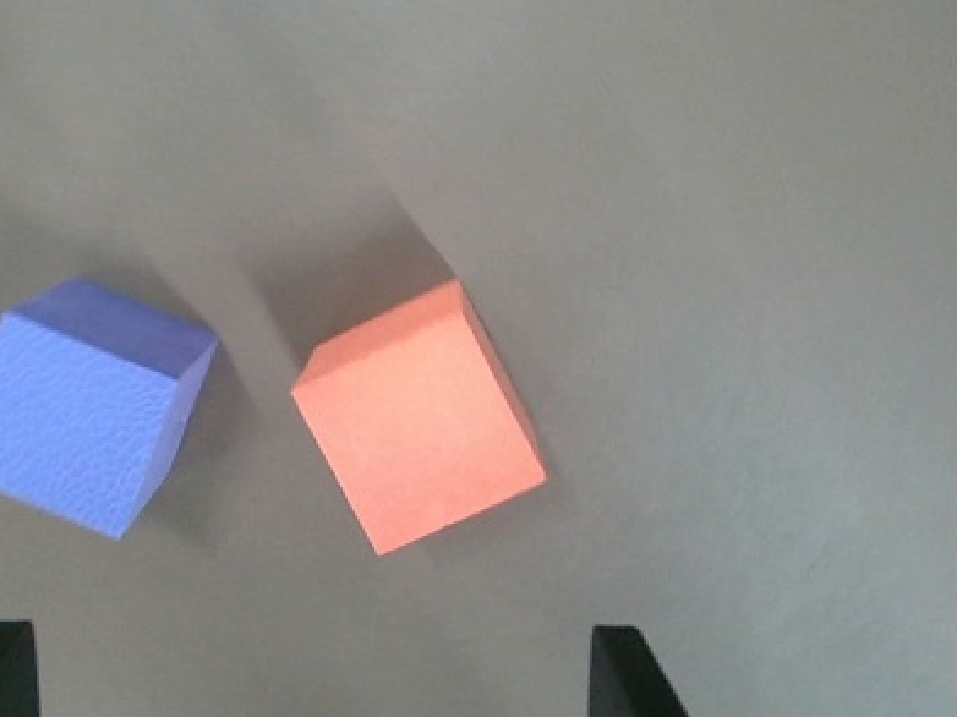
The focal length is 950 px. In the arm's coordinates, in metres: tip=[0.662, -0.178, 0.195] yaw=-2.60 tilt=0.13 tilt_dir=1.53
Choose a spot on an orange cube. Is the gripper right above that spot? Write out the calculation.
Orange cube: at (422, 417)
Where the gripper would land: (370, 433)
Gap right in the picture ≈ 0.016 m
Gap up in the picture ≈ 0.005 m
Picture right, in the arm's axes = (cos(yaw), sin(yaw)) = (cos(-2.60), sin(-2.60)) = (-0.857, -0.516)
Picture up, in the arm's axes = (-sin(yaw), cos(yaw)) = (0.516, -0.857)
Move = gap right × picture right + gap up × picture up = 0.016 × (-0.857, -0.516) + 0.005 × (0.516, -0.857) = (-0.011, -0.013) m
New position = tip + move = (0.662, -0.178) + (-0.011, -0.013) = (0.651, -0.191) m
Length of the move = √((-0.011)² + (-0.013)²) = 0.017 m
Lined up (within 0.02 m)? 0.017 < 0.02, so yes
